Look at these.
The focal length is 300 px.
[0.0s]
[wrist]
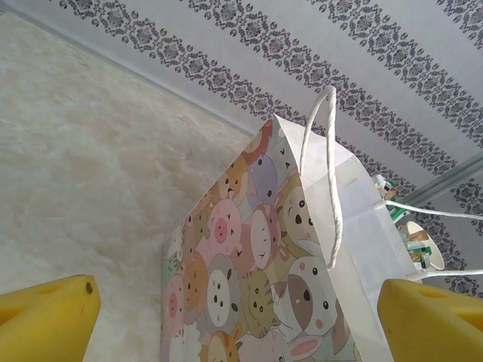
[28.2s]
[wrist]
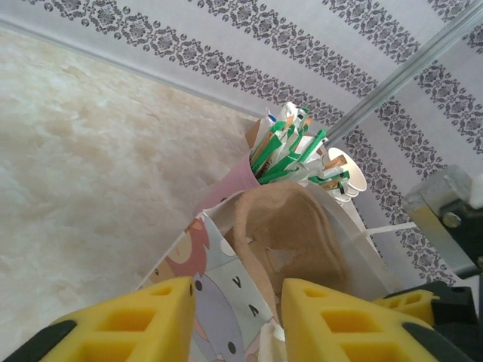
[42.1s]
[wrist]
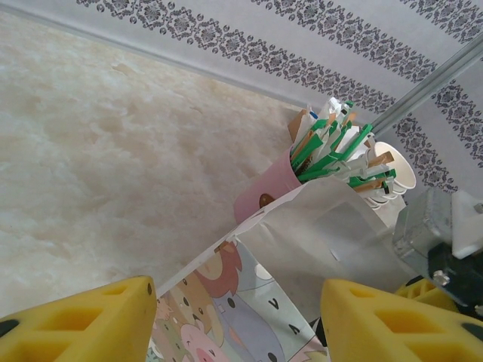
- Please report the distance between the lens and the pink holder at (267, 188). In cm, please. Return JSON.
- {"result_cm": 43.3}
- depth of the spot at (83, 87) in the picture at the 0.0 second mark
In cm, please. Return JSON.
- {"result_cm": 52.4}
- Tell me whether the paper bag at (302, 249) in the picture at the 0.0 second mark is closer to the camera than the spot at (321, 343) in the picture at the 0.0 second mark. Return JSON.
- {"result": false}
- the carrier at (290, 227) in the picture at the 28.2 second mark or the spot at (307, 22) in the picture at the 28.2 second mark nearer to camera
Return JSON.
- {"result": "carrier at (290, 227) in the picture at the 28.2 second mark"}
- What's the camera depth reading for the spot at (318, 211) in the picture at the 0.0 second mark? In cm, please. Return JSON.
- {"result_cm": 34.1}
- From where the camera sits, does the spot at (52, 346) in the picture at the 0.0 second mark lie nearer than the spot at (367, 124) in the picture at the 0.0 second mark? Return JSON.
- {"result": true}
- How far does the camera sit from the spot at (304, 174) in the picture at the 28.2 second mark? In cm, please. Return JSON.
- {"result_cm": 34.7}
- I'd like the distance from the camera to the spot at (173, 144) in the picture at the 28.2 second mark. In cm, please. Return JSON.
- {"result_cm": 56.7}
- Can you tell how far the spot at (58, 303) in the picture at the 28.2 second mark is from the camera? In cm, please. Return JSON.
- {"result_cm": 32.0}
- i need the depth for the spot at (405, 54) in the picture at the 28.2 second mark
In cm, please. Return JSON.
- {"result_cm": 81.1}
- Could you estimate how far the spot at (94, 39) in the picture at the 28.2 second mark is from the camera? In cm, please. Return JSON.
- {"result_cm": 58.4}
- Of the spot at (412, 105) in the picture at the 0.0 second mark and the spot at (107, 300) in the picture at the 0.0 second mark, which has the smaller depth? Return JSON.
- {"result": "spot at (107, 300) in the picture at the 0.0 second mark"}
